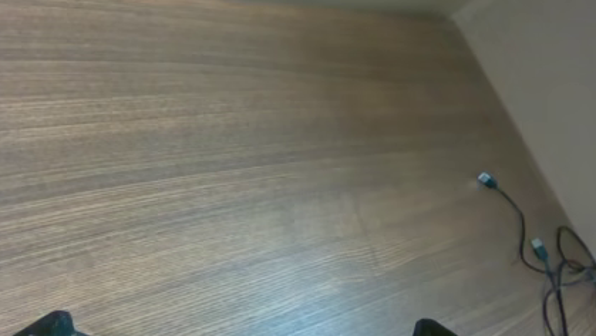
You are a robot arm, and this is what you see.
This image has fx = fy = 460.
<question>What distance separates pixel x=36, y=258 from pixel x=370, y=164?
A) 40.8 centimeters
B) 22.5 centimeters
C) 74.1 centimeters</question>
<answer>A</answer>
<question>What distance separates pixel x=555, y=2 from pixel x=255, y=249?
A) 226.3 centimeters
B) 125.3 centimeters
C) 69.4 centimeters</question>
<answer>C</answer>
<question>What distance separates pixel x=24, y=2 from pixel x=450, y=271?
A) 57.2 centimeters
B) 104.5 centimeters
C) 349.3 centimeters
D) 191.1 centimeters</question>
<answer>A</answer>
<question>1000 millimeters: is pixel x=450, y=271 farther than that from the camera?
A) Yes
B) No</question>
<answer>B</answer>
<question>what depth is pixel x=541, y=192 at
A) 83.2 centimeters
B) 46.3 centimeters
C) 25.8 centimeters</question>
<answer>A</answer>
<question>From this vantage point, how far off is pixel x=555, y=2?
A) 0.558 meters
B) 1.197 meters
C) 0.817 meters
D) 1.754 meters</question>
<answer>C</answer>
